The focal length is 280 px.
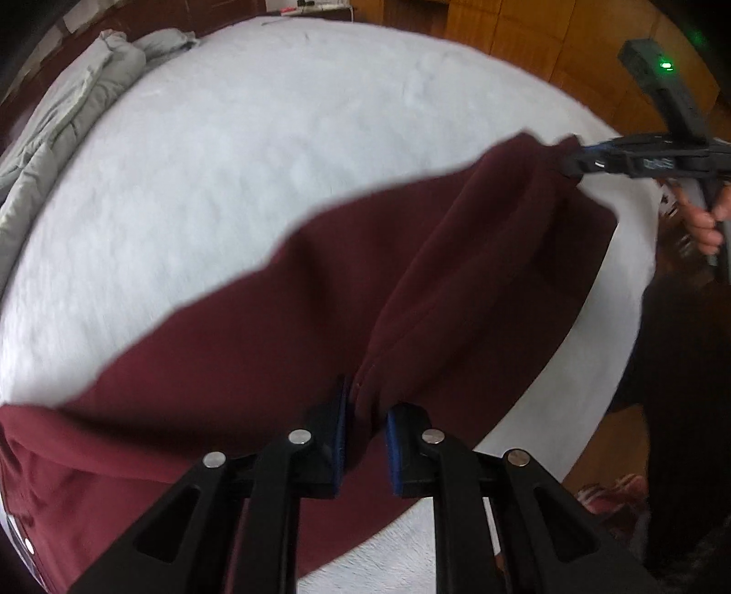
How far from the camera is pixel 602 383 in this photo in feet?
0.503

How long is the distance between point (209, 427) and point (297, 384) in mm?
59

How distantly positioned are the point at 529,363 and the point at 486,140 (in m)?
0.230

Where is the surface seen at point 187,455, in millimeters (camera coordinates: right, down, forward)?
(-104, 81, 121)

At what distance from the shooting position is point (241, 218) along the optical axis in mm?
199

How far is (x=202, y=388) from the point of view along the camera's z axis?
13.5cm

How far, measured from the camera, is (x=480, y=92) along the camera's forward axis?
0.278 meters

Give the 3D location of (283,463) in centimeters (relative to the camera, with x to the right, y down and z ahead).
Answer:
(-2.2, 3.9, 6.3)

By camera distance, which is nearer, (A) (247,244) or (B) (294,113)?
(A) (247,244)

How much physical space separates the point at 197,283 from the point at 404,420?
17.3 centimetres

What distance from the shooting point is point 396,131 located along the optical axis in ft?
0.781

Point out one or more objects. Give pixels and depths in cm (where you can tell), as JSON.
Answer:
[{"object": "wide bed", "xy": [256, 151], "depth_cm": 23.4}, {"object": "rumpled grey quilt", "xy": [60, 114]}]

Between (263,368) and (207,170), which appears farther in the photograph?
(207,170)

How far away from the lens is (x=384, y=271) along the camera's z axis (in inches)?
6.18

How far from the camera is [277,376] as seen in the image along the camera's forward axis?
0.463ft

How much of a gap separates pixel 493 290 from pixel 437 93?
0.299 m

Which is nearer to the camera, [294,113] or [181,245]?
[181,245]

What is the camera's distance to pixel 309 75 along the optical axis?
0.307m
